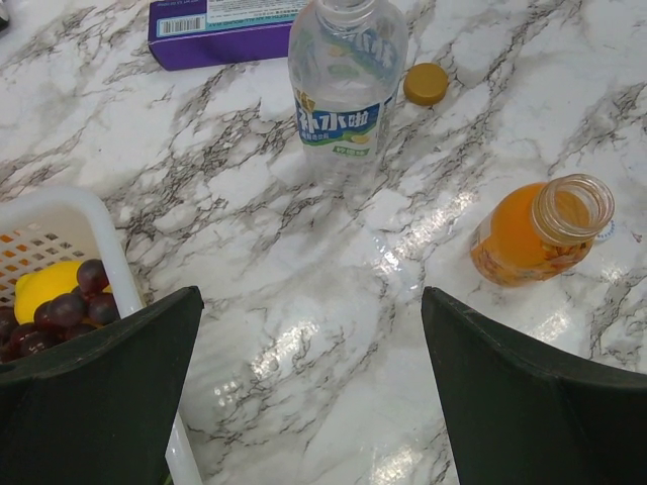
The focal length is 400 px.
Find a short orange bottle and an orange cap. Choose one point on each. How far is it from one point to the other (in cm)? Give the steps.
Short orange bottle: pixel (542, 229), depth ≈ 23.5 cm
Orange cap: pixel (426, 81), depth ≈ 36.6 cm
Difference across the image ≈ 14.8 cm
Depth difference = 36.6 − 23.5 = 13.1 cm
Straight-line distance = √(difference across the image² + depth difference²) = √(14.8² + 13.1²) = 19.8 cm
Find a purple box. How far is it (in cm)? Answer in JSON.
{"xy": [192, 32], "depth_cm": 36.0}
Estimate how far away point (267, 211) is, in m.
0.354
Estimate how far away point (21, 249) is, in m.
0.274
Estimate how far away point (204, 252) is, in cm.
34.7
